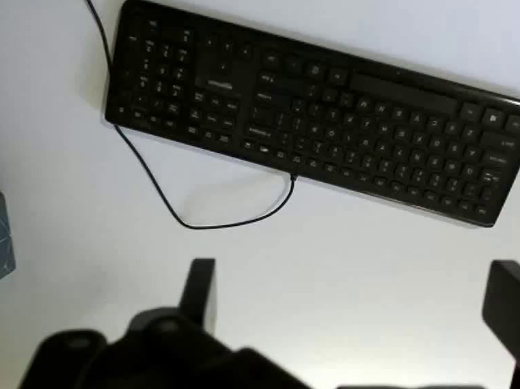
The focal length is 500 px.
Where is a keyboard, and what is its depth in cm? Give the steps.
Pixel: (415, 138)
Edge pixels: (113, 56), (518, 167)
Apparent size = sqrt((518 - 113)^2 + (167 - 56)^2) = 420 px
True size: about 44.9 cm
Distance = focal length * true size / apparent size = 500 * 44.9 / 420 = 53.5 cm
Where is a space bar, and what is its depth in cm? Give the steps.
Pixel: (369, 84)
Edge pixels: (352, 80), (456, 108)
Apparent size = sqrt((456 - 352)^2 + (108 - 80)^2) = 108 px
True size: about 11.0 cm
Distance = focal length * true size / apparent size = 500 * 11.0 / 108 = 50.9 cm
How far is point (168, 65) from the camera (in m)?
0.54
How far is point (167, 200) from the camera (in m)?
0.63
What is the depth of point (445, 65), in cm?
51.8
